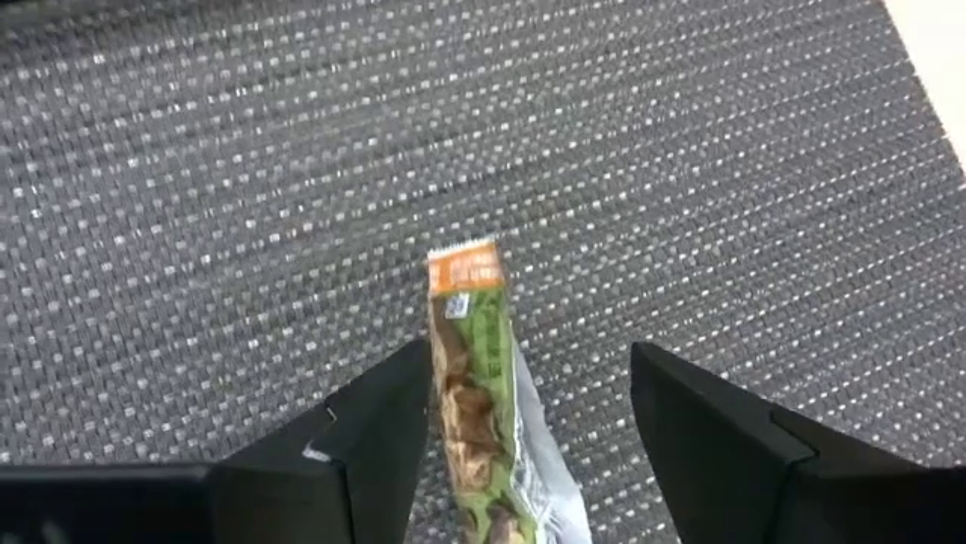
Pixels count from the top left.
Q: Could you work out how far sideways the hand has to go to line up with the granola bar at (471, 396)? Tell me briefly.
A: My estimate is 1.4 centimetres left.
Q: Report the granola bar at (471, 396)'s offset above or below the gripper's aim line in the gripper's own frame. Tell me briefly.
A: That's 1.8 centimetres down, gripper frame.
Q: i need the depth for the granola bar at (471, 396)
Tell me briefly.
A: The depth is 12.8 centimetres.
